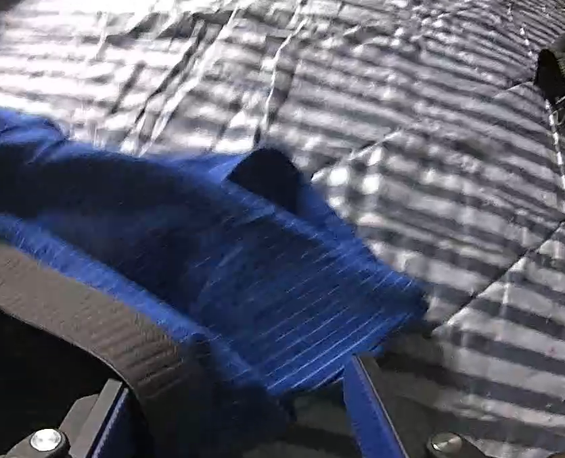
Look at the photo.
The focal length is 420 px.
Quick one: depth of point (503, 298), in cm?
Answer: 20.5 cm
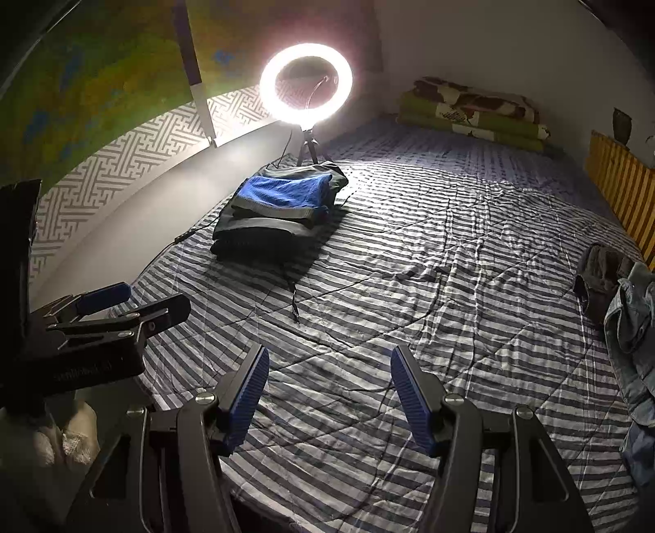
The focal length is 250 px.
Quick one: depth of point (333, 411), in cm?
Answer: 28.3 cm
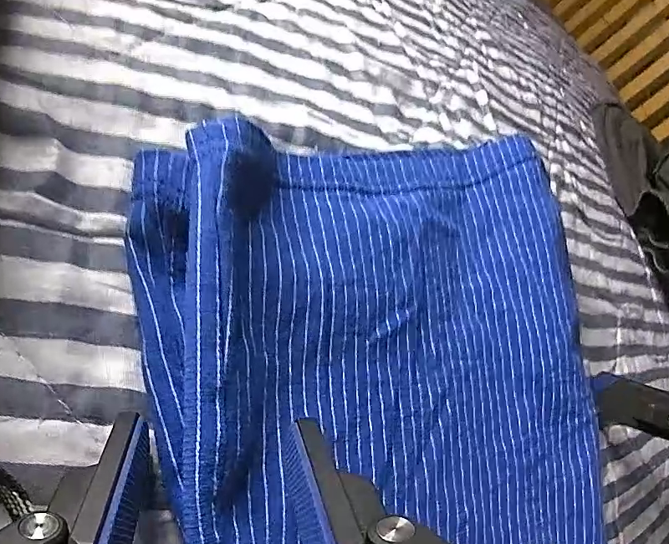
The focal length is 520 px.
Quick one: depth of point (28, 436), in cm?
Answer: 10.6 cm
